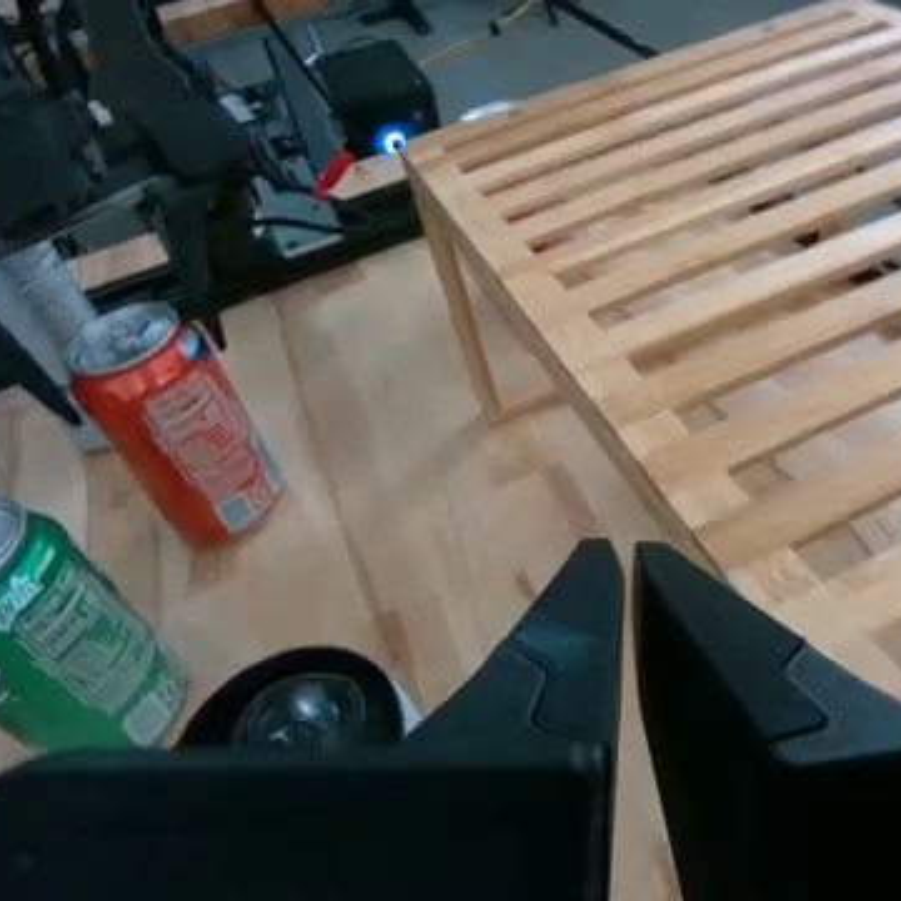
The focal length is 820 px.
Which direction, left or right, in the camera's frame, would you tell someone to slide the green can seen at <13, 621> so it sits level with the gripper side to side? right
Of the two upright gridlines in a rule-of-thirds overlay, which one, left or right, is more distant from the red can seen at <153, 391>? right
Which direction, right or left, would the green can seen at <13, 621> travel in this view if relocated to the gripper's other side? right
